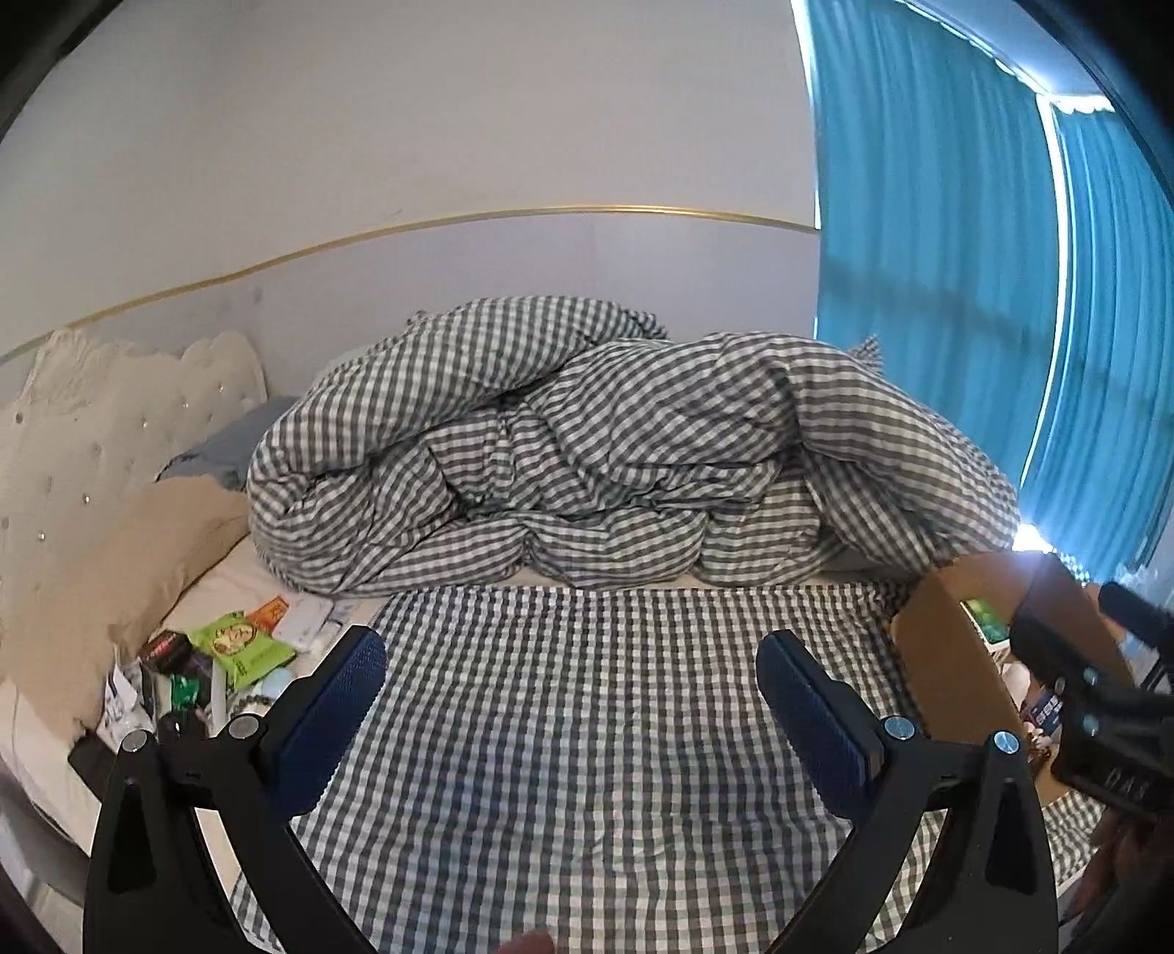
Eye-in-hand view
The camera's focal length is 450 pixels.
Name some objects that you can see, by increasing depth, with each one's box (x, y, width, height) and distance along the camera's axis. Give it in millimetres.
- checkered blanket: [294, 584, 619, 370]; 385 mm
- green snack bag: [188, 612, 108, 80]; 455 mm
- orange snack packet: [246, 596, 43, 37]; 568 mm
- checkered blanket: [247, 297, 771, 298]; 569 mm
- gray pillow: [158, 396, 138, 95]; 973 mm

